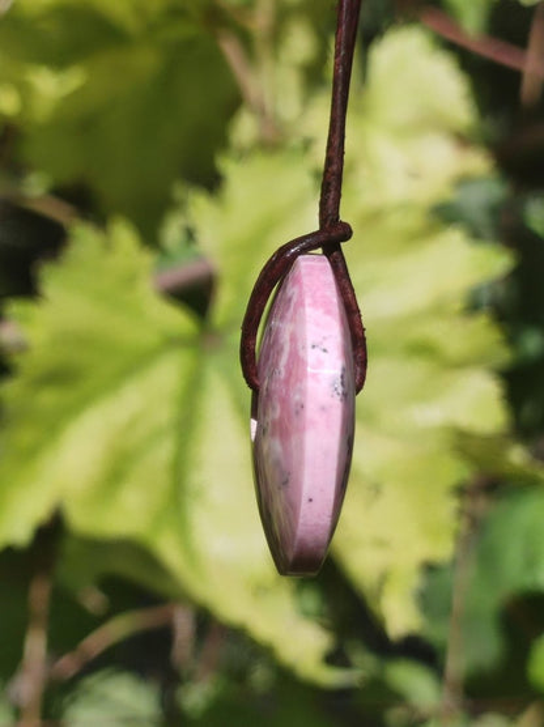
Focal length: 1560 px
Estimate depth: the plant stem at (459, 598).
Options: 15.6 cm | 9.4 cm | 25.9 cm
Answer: 25.9 cm
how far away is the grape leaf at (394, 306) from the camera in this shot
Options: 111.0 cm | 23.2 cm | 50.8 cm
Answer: 23.2 cm
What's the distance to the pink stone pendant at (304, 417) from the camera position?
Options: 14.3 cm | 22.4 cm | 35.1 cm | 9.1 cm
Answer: 14.3 cm
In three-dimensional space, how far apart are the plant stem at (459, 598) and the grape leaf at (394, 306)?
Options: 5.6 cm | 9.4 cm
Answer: 5.6 cm
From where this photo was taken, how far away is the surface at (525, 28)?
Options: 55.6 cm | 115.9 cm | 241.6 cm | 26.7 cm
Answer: 26.7 cm
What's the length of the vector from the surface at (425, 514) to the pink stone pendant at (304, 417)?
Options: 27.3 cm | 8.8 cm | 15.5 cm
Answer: 8.8 cm
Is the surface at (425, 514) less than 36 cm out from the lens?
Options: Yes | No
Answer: Yes
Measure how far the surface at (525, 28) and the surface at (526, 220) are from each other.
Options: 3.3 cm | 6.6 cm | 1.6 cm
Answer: 3.3 cm
